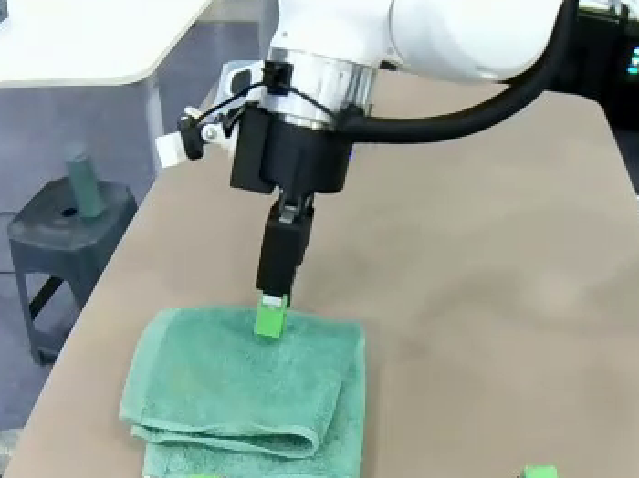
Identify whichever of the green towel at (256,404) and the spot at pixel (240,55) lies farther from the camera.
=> the spot at pixel (240,55)
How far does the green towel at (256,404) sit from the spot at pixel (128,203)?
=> 46 in
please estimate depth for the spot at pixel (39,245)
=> 57 in
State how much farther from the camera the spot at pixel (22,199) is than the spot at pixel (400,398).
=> 69 in
